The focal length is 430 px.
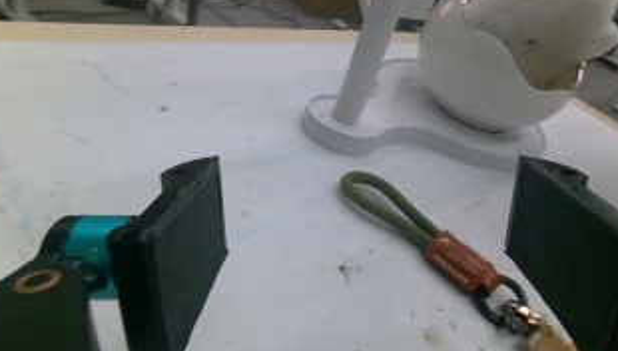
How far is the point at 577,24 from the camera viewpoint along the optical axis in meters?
0.303

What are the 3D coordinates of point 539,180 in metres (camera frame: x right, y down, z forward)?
(0.052, 0.001, 0.094)

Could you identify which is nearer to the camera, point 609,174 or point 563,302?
point 563,302

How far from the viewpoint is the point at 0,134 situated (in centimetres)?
22.5

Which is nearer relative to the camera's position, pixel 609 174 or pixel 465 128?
pixel 465 128

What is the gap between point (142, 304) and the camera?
0.240ft

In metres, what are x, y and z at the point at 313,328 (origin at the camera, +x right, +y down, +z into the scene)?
(0.002, 0.065, 0.184)

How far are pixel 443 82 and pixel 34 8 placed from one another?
6.271 ft

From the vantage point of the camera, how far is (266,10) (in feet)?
8.145

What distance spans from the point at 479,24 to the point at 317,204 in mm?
188

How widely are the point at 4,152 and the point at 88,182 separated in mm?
43

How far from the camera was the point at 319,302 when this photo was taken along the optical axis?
0.641ft

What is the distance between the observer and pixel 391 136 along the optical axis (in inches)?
12.82

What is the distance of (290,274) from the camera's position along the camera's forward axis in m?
0.204

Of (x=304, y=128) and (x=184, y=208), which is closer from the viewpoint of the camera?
(x=184, y=208)

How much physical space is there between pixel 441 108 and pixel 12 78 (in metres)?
0.314

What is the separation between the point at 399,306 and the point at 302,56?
0.277m

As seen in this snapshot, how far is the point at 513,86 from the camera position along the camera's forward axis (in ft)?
1.023

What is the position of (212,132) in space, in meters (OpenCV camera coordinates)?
(-0.060, -0.027, 0.276)

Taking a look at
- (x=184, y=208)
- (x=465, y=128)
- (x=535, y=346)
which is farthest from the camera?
(x=465, y=128)

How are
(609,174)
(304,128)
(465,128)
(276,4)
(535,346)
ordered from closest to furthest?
(535,346), (304,128), (465,128), (609,174), (276,4)

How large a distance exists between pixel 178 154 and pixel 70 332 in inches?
7.93

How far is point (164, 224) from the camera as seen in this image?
0.075m
